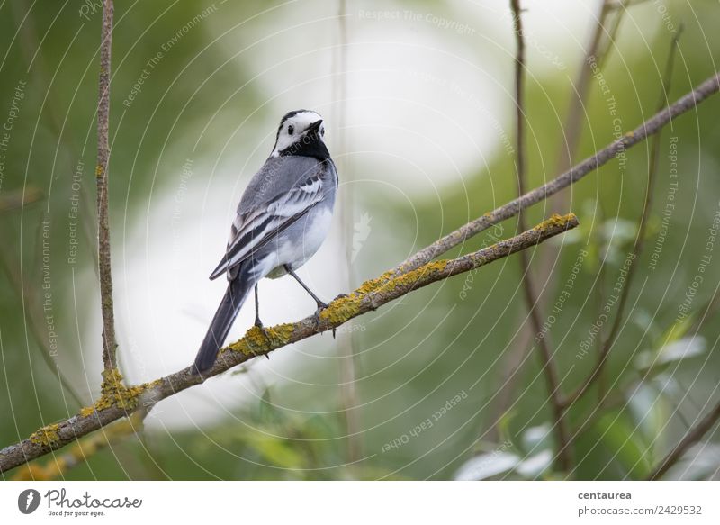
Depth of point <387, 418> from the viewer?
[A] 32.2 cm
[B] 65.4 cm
[B]

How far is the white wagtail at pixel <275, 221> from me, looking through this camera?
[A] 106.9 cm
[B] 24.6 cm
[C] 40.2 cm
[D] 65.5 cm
[D]

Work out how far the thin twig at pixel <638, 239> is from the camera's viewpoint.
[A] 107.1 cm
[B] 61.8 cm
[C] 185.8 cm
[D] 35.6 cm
[B]

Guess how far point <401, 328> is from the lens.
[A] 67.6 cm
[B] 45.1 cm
[A]

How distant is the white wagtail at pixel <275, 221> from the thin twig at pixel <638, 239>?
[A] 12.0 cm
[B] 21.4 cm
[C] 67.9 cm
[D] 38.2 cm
[B]

